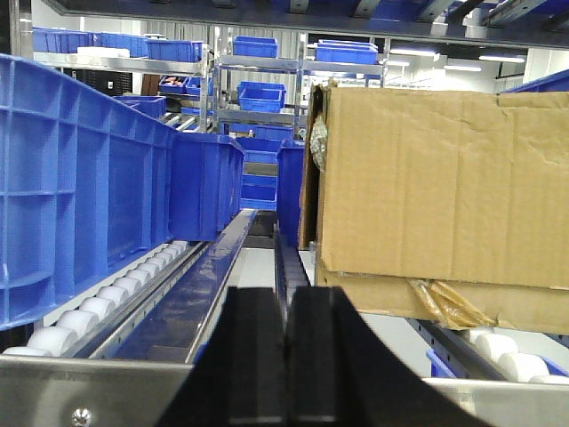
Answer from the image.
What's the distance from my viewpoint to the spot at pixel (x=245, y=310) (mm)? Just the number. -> 97
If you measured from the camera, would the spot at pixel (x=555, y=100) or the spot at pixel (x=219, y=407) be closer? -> spot at pixel (x=219, y=407)
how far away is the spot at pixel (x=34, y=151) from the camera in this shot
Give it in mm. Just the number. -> 290
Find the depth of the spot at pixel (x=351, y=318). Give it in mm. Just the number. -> 95
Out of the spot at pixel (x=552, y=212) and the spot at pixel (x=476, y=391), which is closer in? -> spot at pixel (x=476, y=391)
